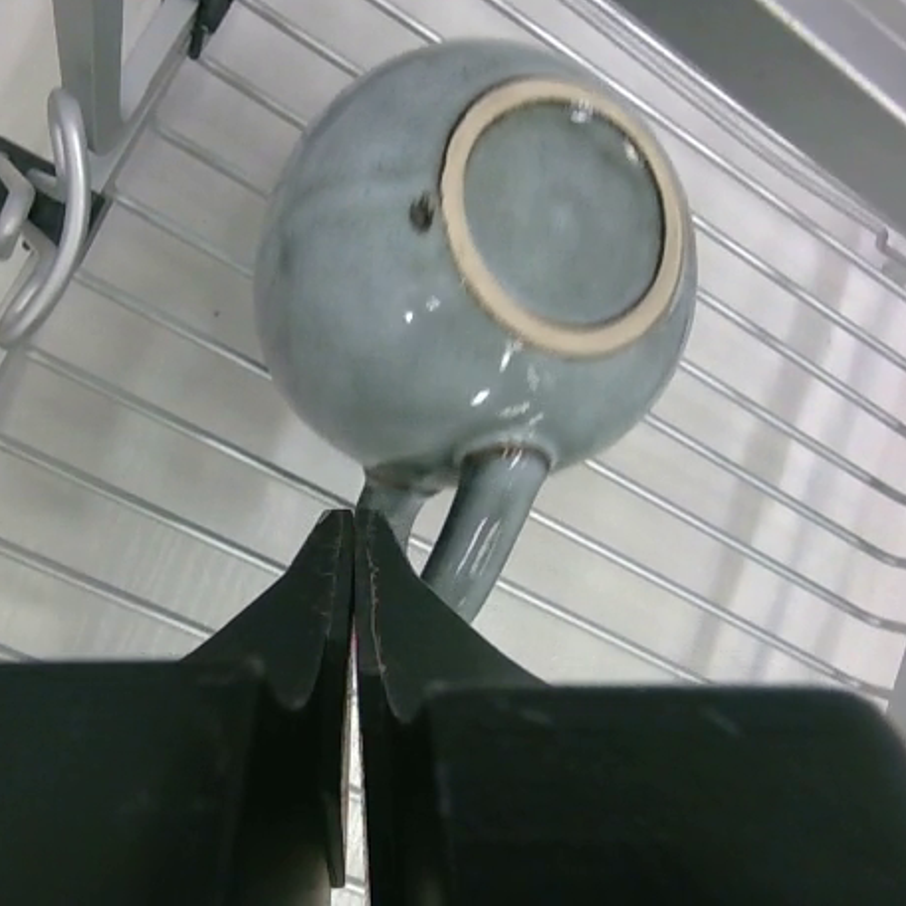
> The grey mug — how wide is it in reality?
Probably around 86 millimetres.
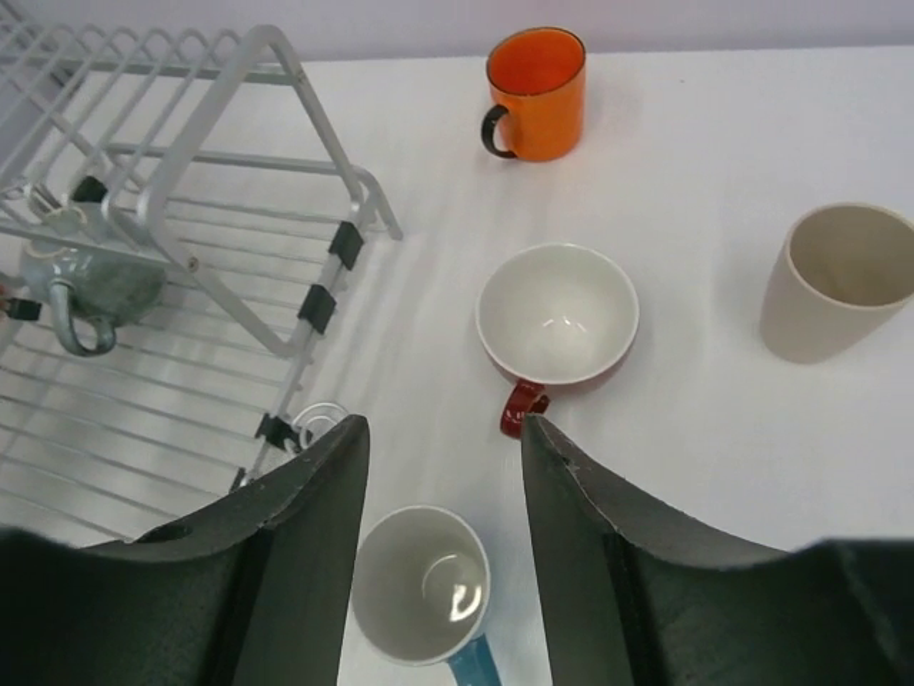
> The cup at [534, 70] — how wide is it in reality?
Probably around 81 millimetres.
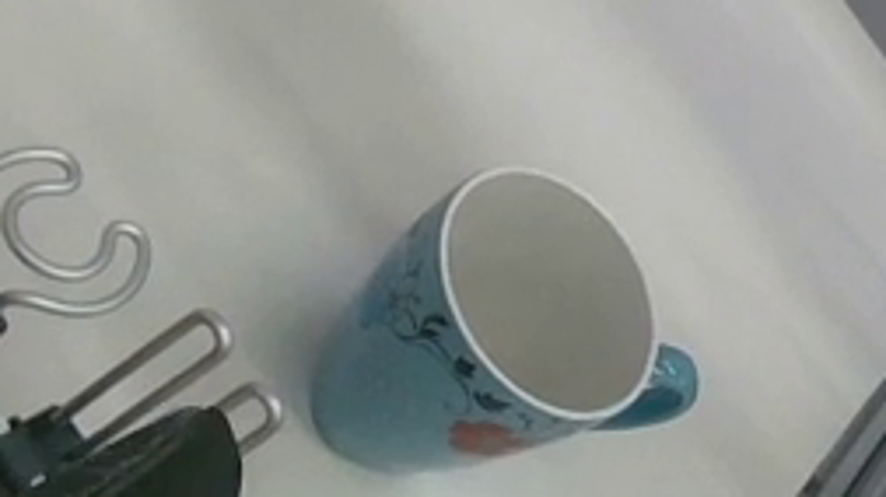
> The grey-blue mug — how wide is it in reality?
Probably around 104 millimetres.
